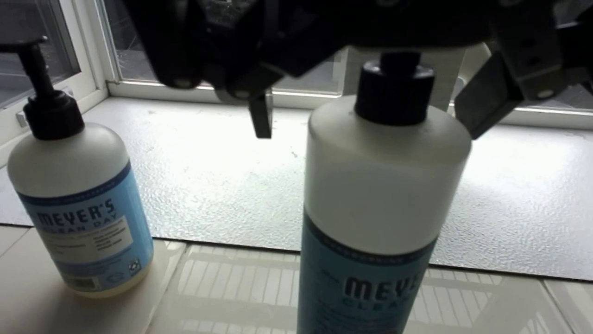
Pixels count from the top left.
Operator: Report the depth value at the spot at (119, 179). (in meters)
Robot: 0.27 m.
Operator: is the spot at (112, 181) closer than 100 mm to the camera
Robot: No.
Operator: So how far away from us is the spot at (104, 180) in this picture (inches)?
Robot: 10 in.
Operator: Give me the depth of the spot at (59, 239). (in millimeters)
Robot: 269 mm.
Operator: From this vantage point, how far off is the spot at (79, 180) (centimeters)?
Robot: 25 cm.
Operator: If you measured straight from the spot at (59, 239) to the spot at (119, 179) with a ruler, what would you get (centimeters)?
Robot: 6 cm.
